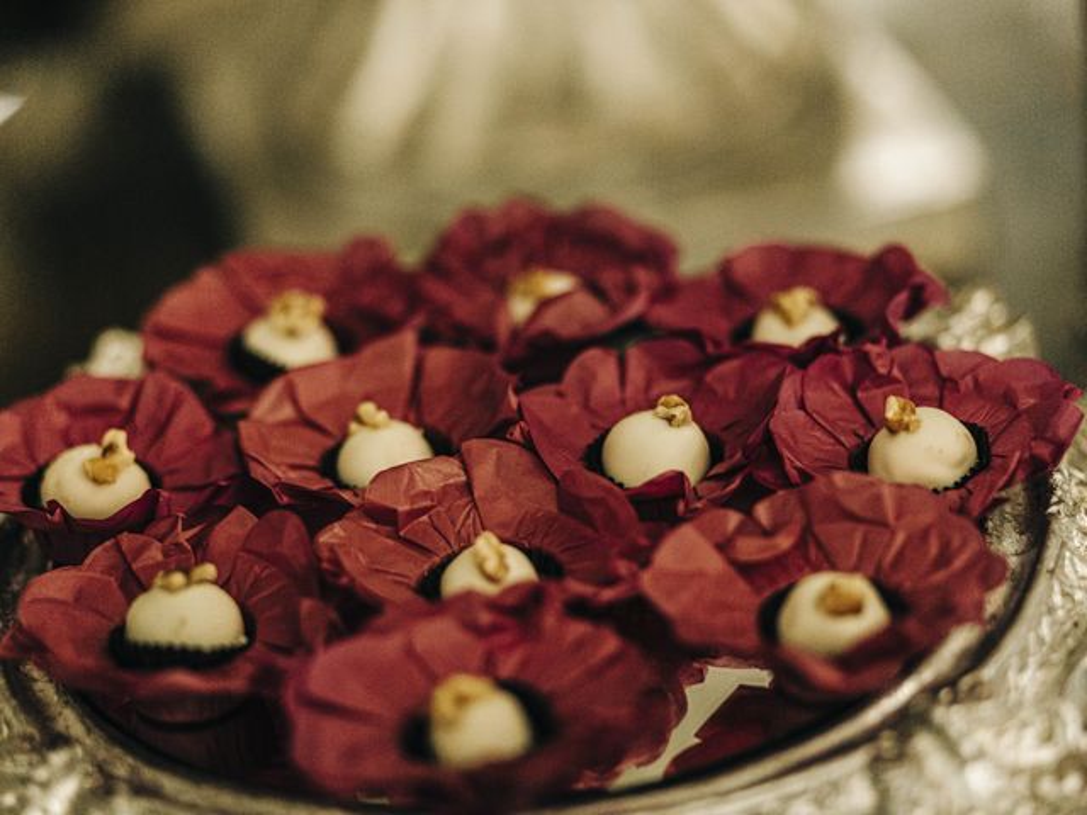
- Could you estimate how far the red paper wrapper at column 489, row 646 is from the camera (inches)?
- 19.6 inches
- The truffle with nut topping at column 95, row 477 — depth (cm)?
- 56.8 centimetres
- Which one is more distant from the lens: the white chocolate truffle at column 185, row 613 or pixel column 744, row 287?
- pixel column 744, row 287
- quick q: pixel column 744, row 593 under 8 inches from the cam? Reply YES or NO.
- NO
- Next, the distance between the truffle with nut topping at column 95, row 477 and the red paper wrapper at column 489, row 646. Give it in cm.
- 13.5 centimetres
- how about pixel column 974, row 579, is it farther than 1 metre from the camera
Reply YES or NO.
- NO
